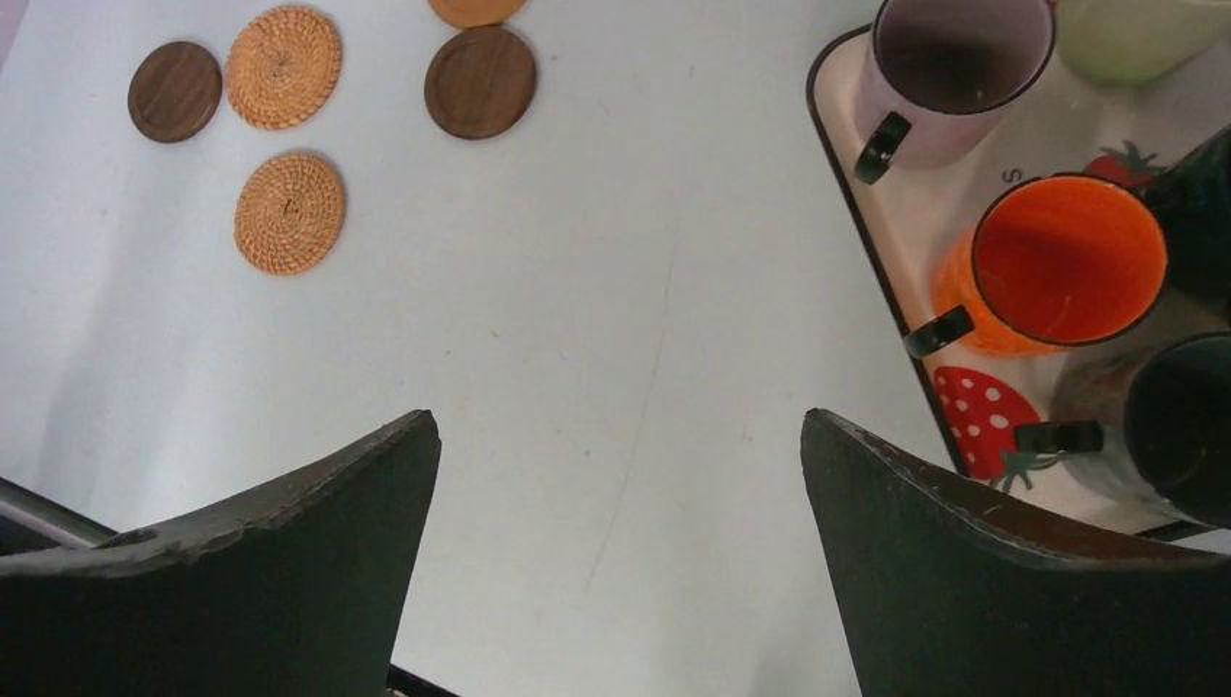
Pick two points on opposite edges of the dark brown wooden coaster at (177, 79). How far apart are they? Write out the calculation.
Actual size ~ 8.9 cm
Edges: (151, 139), (198, 45)
Size in pixels = sqrt((198 - 151)**2 + (139 - 45)**2) = 105 px
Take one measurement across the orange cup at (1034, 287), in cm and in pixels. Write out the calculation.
Actual size ~ 8.5 cm
Edges: (1014, 188), (1047, 352)
Size in pixels = sqrt((1047 - 1014)**2 + (352 - 188)**2) = 167 px
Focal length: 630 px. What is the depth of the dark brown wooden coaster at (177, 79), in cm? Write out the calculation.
Distance = focal length * actual size / size in pixels = 630 * 8.9 / 105 = 53.4 cm
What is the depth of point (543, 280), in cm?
44.7
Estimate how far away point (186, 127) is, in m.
0.518
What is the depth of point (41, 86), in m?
0.562
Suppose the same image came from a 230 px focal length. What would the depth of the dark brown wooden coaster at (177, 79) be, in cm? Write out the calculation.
Distance = focal length * actual size / size in pixels = 230 * 8.9 / 105 = 19.5 cm
